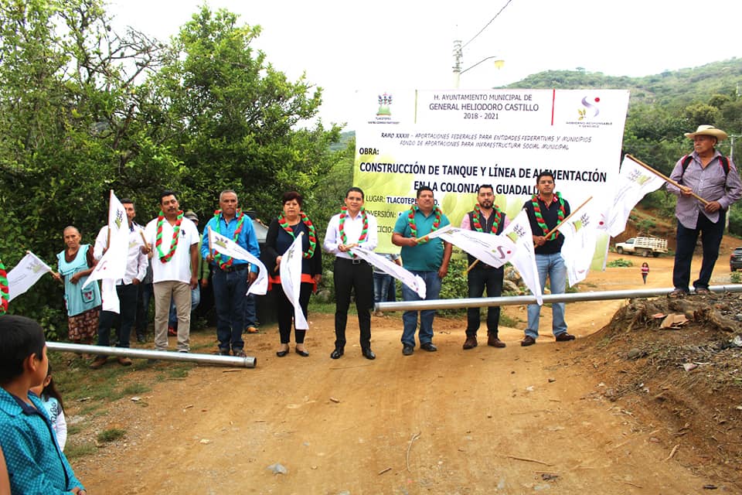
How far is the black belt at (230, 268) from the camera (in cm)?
724.6
